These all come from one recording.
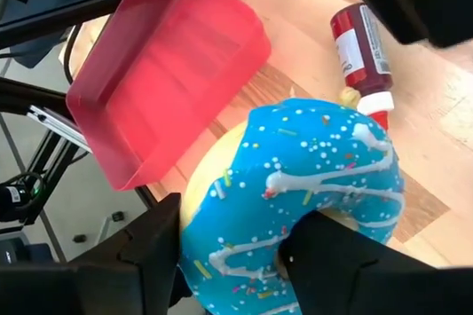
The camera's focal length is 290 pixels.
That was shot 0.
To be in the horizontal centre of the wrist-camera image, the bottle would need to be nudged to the left.
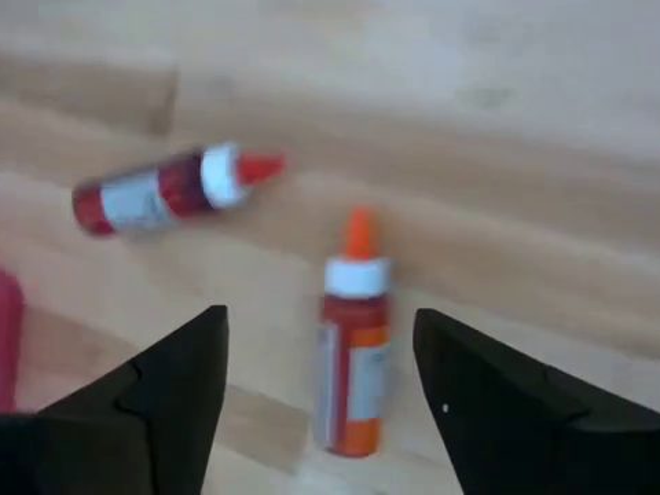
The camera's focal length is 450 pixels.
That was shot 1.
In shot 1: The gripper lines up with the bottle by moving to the left.
